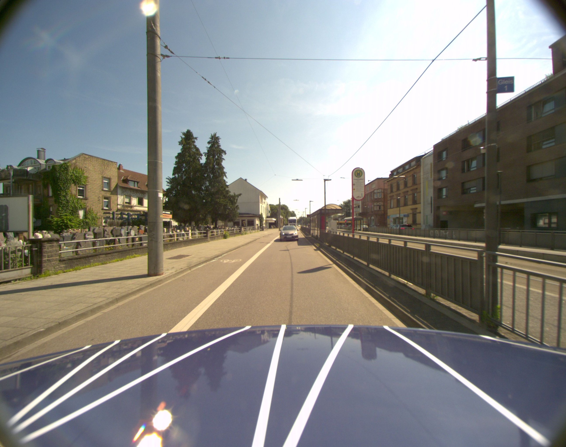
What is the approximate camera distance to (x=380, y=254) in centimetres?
528

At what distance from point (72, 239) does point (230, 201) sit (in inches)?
826

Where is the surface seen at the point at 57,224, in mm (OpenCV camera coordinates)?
(-29615, -118, 26000)

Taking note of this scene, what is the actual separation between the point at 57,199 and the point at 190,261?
104 ft

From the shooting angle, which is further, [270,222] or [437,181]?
[270,222]

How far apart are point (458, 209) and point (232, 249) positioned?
36.7 metres

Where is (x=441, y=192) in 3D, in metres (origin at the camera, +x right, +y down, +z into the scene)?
(24.92, -5.29, 31.45)

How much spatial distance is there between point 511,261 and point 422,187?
104ft

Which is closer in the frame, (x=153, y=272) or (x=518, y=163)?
(x=153, y=272)

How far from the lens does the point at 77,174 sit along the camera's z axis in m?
28.4

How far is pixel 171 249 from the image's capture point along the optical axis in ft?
36.4

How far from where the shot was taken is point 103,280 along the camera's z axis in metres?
5.56

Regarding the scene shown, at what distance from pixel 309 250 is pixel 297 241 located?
6.17m

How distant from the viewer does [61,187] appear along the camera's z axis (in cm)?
2674

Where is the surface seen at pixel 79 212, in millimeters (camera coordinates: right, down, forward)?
(-29694, -1958, 28784)

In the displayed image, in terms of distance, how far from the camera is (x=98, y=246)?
840 centimetres

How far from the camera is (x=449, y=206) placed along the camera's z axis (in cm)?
3181

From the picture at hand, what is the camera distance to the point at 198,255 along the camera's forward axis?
10.3 meters

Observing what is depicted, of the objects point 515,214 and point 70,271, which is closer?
point 70,271

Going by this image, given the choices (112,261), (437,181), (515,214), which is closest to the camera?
(112,261)

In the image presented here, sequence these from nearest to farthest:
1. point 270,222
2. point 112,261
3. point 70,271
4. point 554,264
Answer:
point 70,271, point 112,261, point 554,264, point 270,222

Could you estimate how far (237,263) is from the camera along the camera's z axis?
866 centimetres

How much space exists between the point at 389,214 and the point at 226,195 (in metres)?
39.0
